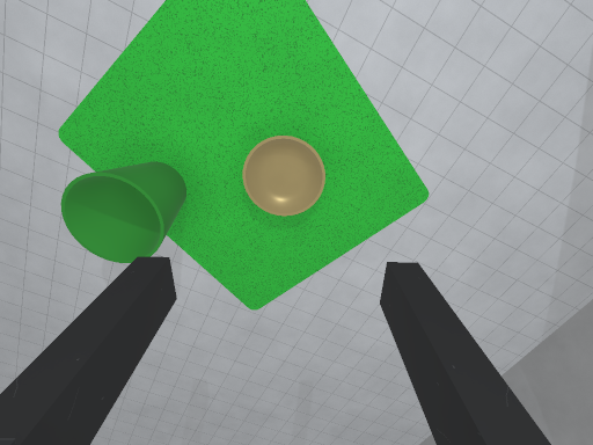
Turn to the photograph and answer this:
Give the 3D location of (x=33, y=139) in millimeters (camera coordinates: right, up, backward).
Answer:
(-283, 89, -306)

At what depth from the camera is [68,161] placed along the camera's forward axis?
0.316 meters

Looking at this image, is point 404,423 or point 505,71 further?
point 404,423

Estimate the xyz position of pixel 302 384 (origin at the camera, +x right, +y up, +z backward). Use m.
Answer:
(0.010, -0.266, -0.469)

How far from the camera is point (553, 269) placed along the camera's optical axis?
36.6cm

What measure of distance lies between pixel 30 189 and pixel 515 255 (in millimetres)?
590

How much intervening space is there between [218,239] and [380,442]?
1.645ft

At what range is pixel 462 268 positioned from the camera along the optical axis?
36.8 centimetres

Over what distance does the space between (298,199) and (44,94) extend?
27.7 centimetres

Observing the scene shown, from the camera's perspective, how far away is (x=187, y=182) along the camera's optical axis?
323mm

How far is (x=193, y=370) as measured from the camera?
45.9cm

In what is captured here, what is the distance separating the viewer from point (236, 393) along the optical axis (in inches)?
18.97

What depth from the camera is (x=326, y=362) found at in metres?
0.446

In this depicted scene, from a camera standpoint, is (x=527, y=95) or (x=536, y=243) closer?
(x=527, y=95)

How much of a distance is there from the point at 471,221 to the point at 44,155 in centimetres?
49.2

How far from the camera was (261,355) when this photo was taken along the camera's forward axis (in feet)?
1.449

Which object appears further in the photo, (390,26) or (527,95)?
(527,95)
